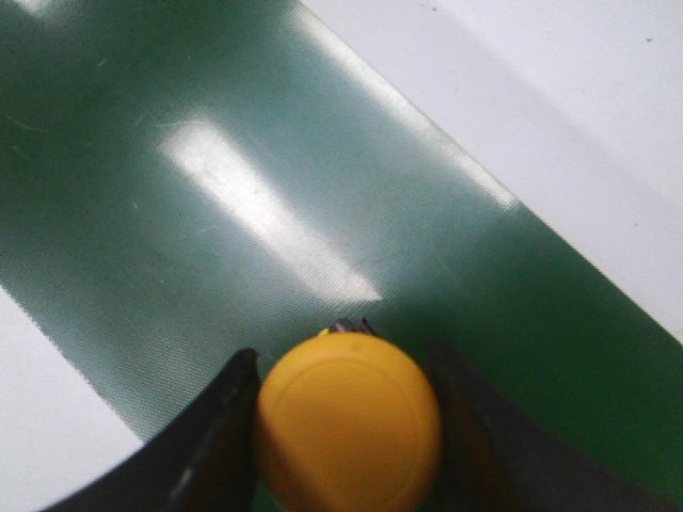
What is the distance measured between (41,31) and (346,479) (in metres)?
0.195

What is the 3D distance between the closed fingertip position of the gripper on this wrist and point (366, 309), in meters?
0.063

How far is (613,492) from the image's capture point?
0.062 metres

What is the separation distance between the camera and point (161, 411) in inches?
6.90

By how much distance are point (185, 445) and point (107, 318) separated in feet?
0.388

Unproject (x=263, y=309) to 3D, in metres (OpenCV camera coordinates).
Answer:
(-0.026, 0.023, 0.179)

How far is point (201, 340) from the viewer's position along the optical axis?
0.585ft

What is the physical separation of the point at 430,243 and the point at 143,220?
0.101 metres

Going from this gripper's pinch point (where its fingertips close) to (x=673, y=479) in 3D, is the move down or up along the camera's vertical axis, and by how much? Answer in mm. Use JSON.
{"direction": "down", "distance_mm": 43}

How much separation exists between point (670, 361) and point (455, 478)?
119mm

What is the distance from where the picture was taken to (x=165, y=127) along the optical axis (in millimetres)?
190

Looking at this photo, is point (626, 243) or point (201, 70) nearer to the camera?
point (201, 70)

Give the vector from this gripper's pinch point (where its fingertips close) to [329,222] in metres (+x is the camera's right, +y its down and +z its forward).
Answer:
(-0.006, -0.039, 0.066)

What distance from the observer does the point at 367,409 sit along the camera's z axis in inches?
3.73

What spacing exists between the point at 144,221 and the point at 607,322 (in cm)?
16.1

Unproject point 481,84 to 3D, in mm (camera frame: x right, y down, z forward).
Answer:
(72, -79, 264)

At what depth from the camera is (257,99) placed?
0.190 meters

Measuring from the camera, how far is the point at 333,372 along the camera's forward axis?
0.097 meters

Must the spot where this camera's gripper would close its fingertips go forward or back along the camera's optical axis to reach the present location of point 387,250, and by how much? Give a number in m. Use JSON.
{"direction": "forward", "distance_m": 0.064}

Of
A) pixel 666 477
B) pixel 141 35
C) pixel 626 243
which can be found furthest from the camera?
pixel 626 243

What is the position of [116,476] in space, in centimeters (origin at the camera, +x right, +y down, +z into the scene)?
(-2.9, 3.1, 7.0)

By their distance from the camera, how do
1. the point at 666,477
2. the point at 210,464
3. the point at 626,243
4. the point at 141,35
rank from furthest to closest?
the point at 626,243 > the point at 141,35 > the point at 666,477 > the point at 210,464

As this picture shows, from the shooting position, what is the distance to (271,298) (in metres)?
0.180

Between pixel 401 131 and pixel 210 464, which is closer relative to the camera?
pixel 210 464

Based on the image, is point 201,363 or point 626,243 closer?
point 201,363

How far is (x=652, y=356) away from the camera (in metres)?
0.173

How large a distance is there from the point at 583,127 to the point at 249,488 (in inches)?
9.24
